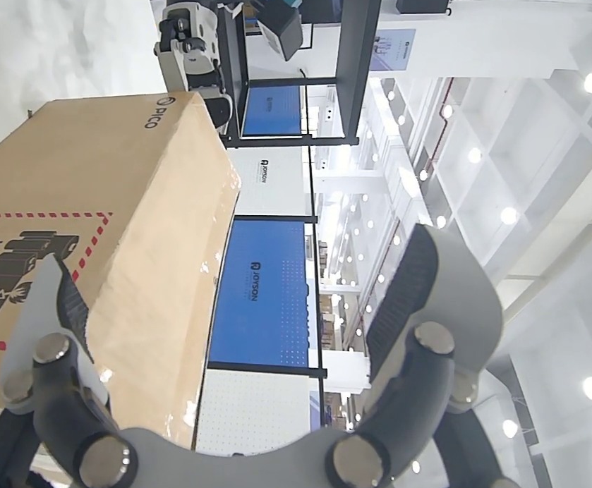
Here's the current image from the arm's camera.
[request] If I'm looking through this camera, how far away is the point at (164, 221)? Use a full sentence.
[reply] The estimated depth of the point at (164, 221) from the camera is 22.5 cm.
[request] Estimate how far from the lens the point at (301, 181) is. Use a full sentence.
[reply] From the lens, the point at (301, 181) is about 347.6 cm away.
[request] What's nearer the camera in this picture, the point at (117, 192) or the point at (294, 361)? Use a full sentence.
[reply] From the camera's viewpoint, the closer of the point at (117, 192) and the point at (294, 361) is the point at (117, 192).
